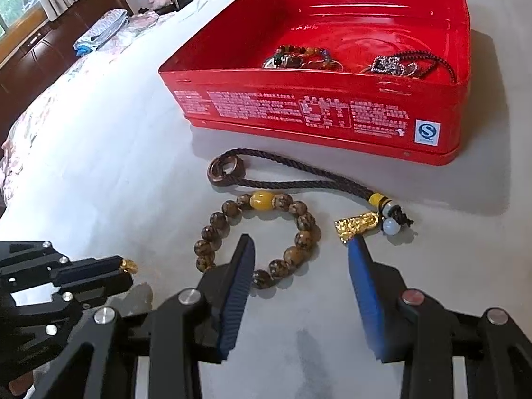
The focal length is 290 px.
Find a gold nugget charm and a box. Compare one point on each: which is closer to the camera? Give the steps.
Gold nugget charm: at (354, 226), depth ≈ 16.6 cm
Box: at (362, 13), depth ≈ 32.2 cm
Depths: 16.6 < 32.2
Closer to the camera: gold nugget charm
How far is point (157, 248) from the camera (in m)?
0.193
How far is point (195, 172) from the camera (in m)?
0.229
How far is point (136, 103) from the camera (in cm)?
34.0
